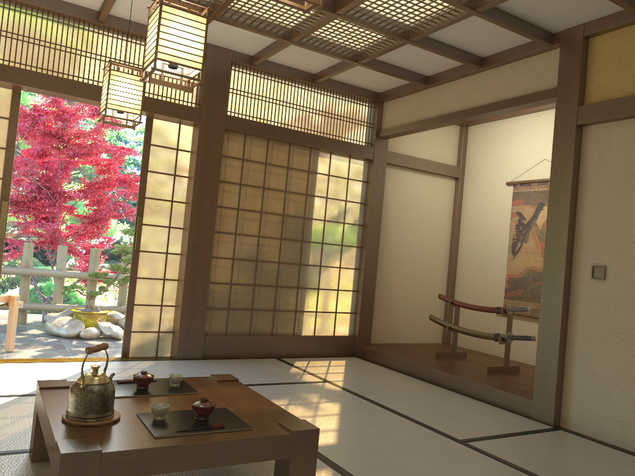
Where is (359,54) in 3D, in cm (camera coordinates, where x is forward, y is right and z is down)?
(505, 38, -169)

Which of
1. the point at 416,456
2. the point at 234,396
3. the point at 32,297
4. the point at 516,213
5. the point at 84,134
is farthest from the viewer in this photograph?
the point at 32,297

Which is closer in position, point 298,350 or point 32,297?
point 298,350

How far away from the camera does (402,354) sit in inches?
228

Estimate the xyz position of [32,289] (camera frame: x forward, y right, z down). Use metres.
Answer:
(10.19, -5.28, 0.96)

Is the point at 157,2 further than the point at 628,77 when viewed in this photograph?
No

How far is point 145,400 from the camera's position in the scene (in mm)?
2530

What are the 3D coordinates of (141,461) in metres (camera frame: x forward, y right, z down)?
(1.94, -0.62, 0.79)

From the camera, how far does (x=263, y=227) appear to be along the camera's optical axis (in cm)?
564

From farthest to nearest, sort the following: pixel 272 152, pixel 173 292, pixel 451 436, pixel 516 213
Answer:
pixel 516 213
pixel 272 152
pixel 173 292
pixel 451 436

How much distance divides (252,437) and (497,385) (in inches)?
121

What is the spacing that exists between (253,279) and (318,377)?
125cm

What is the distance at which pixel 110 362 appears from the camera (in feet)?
15.5

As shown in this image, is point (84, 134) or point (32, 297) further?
point (32, 297)

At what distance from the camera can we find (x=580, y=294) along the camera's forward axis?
4008 millimetres

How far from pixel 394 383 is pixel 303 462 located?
277 cm

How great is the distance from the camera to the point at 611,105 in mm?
3863

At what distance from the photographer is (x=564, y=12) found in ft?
13.0

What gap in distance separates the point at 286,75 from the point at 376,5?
169 cm

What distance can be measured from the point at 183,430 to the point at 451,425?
2.25 meters

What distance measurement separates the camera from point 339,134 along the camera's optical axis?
6.09 m

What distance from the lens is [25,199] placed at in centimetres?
716

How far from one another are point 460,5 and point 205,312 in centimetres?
342
